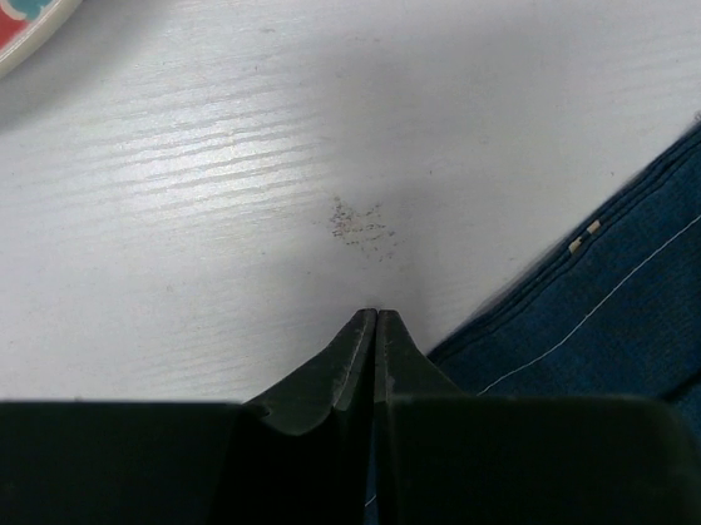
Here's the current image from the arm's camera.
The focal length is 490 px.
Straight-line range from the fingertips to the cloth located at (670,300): 9 centimeters.
